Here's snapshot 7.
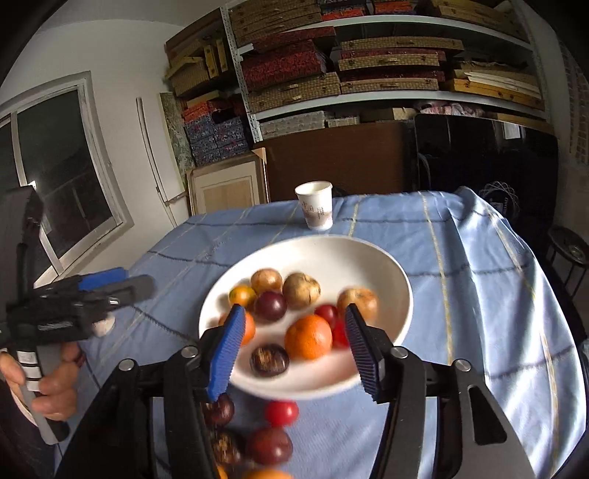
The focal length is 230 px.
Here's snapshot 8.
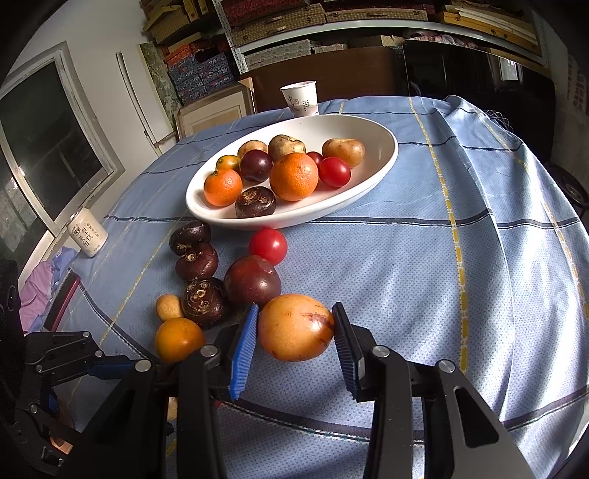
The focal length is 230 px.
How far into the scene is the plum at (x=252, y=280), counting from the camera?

139 mm.

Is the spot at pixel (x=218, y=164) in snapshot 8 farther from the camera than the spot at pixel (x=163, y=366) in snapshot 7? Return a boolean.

True

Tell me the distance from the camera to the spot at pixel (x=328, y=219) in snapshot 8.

203 mm.

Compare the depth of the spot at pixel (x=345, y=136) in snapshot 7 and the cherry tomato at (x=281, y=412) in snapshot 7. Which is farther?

The spot at pixel (x=345, y=136) in snapshot 7.

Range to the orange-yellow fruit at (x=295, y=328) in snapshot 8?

104 mm.

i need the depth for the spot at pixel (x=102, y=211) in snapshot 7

1020 mm.

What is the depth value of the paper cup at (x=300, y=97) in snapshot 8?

367 mm.

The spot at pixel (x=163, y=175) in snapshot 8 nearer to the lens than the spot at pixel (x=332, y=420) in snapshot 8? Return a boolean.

False

